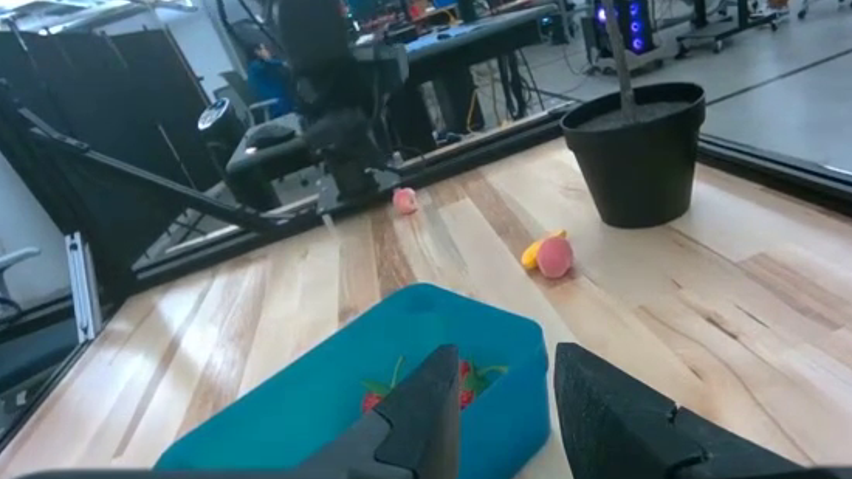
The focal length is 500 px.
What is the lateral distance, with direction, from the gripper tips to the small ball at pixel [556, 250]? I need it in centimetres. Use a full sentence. The lateral move that lines the hand up with the small ball at pixel [556, 250] is 6.9 cm right.
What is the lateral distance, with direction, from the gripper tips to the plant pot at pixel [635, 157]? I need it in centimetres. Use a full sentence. The lateral move that lines the hand up with the plant pot at pixel [635, 157] is 13.2 cm right.
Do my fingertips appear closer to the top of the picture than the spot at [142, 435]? Yes.
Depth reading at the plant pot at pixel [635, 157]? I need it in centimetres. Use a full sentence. As far as I can tell, the plant pot at pixel [635, 157] is 40.9 cm from the camera.
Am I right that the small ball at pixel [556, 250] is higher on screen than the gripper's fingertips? Yes.
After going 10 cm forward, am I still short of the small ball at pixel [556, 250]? Yes.
